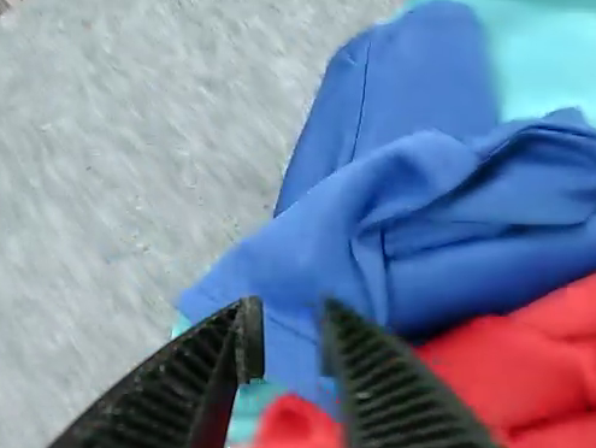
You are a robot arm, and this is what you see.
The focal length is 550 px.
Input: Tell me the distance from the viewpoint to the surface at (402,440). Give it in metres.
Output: 0.084 m.
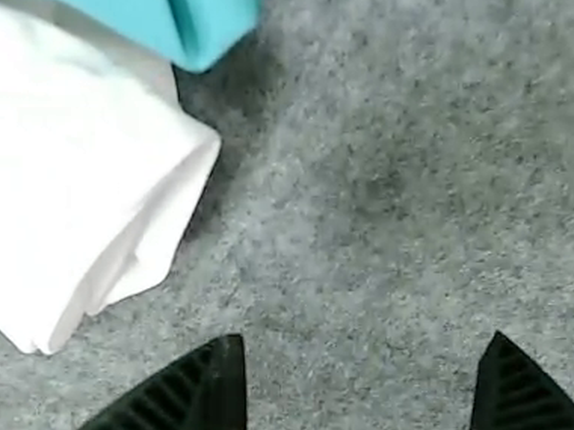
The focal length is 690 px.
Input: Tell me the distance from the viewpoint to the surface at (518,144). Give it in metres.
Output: 0.147 m.
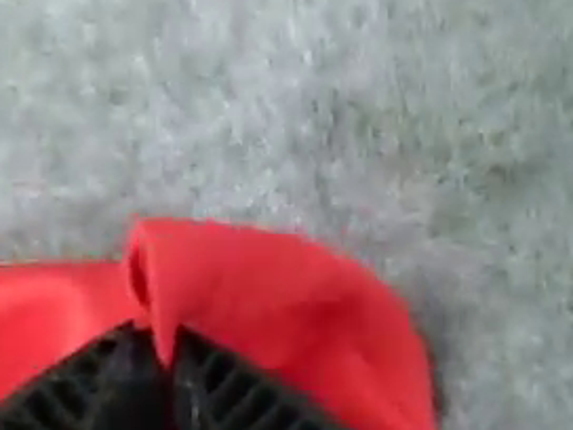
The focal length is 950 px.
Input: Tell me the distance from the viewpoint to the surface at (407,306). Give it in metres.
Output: 0.170 m.
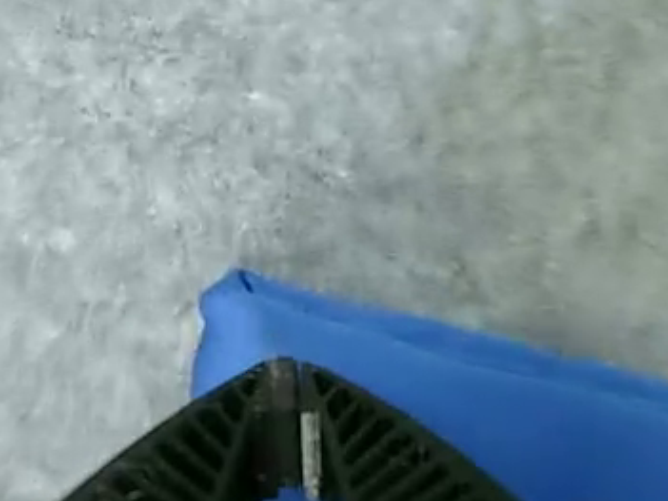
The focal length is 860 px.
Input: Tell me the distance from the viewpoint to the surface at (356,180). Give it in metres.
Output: 0.150 m.
